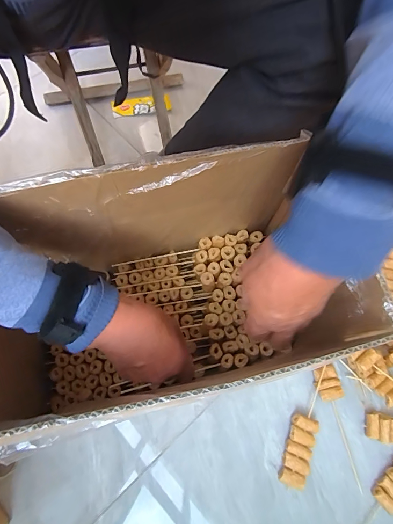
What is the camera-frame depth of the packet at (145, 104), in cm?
72.7
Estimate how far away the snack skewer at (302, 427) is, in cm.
51.0
